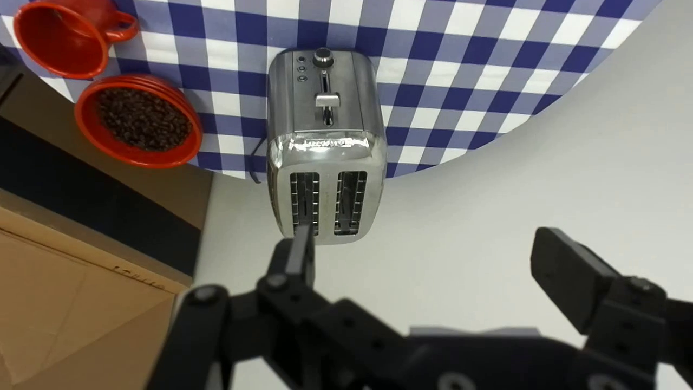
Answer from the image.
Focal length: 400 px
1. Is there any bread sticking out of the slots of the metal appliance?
No, there isn't.
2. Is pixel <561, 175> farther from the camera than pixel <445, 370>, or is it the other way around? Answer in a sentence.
From the camera's viewpoint, the farther of pixel <561, 175> and pixel <445, 370> is pixel <561, 175>.
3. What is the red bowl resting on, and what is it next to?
The red bowl is on the checkered cloth, next to a red mug.
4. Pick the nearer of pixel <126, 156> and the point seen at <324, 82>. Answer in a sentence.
Pixel <126, 156> and the point seen at <324, 82> differ in depth, and the closer of them is the point seen at <324, 82>.
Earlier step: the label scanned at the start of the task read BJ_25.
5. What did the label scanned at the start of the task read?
BJ_25
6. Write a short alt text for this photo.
A robot gripper's view of a silver toaster, a red mug and a bowl of coffee beans near a blue and white checkered cloth.
